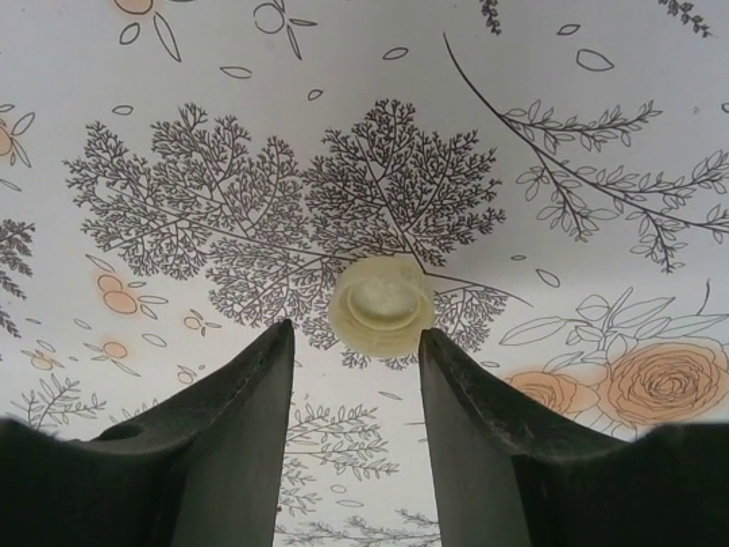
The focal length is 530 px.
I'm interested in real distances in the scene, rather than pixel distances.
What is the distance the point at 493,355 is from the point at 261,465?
94 mm

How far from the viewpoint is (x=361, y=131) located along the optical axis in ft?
0.432

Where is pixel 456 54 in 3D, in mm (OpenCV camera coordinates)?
(21, -49, 119)

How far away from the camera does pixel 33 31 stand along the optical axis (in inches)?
4.94

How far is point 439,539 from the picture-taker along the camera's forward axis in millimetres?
240

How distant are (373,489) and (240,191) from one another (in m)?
0.141

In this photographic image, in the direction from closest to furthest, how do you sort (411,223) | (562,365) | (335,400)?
(411,223), (562,365), (335,400)

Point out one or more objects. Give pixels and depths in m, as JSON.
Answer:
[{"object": "pale cap", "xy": [381, 305], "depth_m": 0.156}]

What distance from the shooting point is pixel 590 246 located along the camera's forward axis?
144 mm

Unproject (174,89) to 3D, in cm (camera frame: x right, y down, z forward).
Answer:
(-4.7, -4.6, 13.0)

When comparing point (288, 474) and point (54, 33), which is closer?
point (54, 33)

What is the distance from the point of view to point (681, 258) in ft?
0.468

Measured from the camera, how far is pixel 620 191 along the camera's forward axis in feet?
0.437

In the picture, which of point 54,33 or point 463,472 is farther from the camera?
point 54,33

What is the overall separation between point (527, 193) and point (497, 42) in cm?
3.9

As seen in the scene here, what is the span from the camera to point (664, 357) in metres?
0.163

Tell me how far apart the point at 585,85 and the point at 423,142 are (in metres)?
0.039

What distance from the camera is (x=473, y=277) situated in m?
0.154
